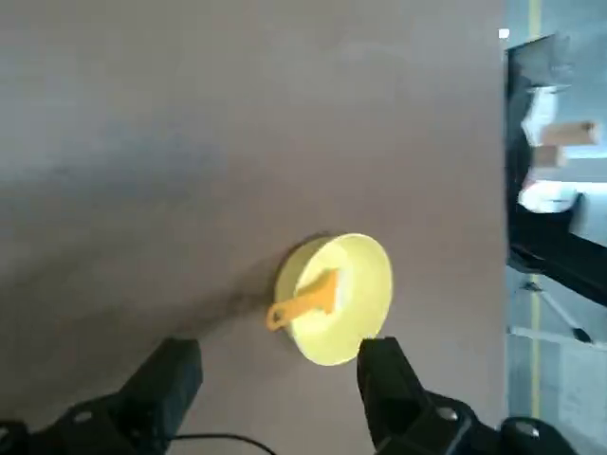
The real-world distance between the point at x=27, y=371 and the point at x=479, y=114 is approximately five hundred forty-seven millimetres.
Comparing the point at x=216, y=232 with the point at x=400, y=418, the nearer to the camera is the point at x=400, y=418.
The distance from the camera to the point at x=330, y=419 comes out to four hundred millimetres.
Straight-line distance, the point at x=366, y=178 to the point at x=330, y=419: two hundred sixty-four millimetres.
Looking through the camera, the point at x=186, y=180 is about two hundred seventy millimetres away.
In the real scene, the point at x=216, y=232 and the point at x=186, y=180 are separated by forty-seven millimetres, point to point.
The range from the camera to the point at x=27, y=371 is two hundred twenty-seven millimetres.
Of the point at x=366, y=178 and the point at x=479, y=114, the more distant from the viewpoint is the point at x=479, y=114.
